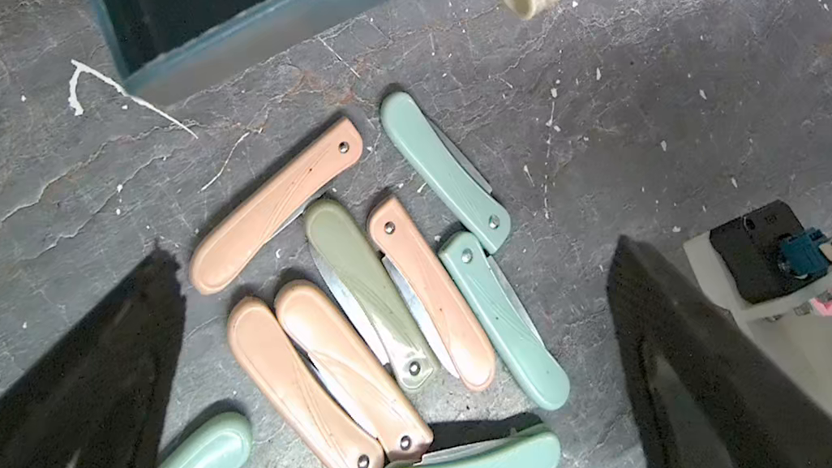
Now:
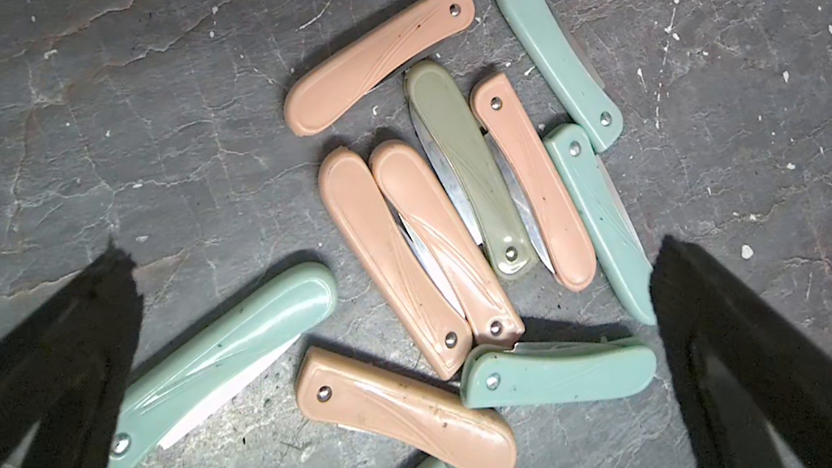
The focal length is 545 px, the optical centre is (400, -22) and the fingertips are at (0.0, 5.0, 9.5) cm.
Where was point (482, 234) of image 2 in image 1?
[387, 354]
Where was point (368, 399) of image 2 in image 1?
out of view
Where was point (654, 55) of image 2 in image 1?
[538, 150]
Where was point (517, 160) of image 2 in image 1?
[414, 277]
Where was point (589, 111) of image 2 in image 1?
[478, 217]
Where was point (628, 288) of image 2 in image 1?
[528, 379]
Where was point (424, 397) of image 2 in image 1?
out of view
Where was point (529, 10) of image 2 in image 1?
[412, 133]
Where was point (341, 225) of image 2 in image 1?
[250, 372]
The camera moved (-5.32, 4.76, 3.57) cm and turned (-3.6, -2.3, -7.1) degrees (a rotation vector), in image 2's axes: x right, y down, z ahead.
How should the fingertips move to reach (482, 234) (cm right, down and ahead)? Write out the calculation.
In image 1: (387, 354)
Lens distortion: small
Corrected for the turn = (387, 354) rotated by (3.6, 2.3, 7.1) degrees = (367, 302)
Disparity in x = 367 − 482 = -115 px
Pixels from centre = 367 − 400 = -33 px
Depth = (focal length × move right − pixels from centre × move ahead) ÷ disparity = (545 × (-5.32) − (-33) × 3.57) ÷ (-115) = (-2899.4 − (-117.81)) ÷ (-115) = -2781.59 ÷ (-115) = 24.2 cm
Right of the camera ≈ 3.7 cm
Down from the camera ≈ 10.7 cm
From the fingertips = (right, down, depth) − fingertips = (3.7, 10.7, 24.2) − (0.0, 5.0, 9.5) = (3.7, 5.7, 14.7) cm
Between the fingers? no
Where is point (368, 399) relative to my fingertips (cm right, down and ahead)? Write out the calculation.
In image 1: out of view, so can't triangulate
Depth by eye ≈ 21.9 cm
Right of the camera ≈ -1.3 cm
Down from the camera ≈ 15.9 cm
From the fingertips = (right, down, depth) − fingertips = (-1.3, 15.9, 21.9) − (0.0, 5.0, 9.5) = (-1.3, 10.9, 12.4) cm
Between the fingers? no
